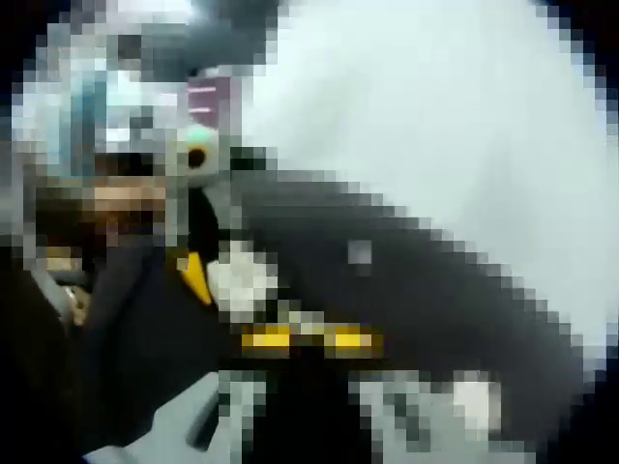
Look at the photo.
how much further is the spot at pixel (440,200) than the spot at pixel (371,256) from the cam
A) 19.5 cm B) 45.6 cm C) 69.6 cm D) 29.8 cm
A)
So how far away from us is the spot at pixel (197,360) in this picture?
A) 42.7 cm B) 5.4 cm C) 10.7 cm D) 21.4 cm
C)
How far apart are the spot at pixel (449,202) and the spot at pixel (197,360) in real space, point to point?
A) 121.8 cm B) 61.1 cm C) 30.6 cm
B)
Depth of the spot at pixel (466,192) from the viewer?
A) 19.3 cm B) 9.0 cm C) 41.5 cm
C)
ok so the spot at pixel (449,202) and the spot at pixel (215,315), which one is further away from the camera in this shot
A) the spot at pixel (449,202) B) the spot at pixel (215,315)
A)
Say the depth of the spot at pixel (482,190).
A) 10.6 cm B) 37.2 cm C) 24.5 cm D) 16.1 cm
B)
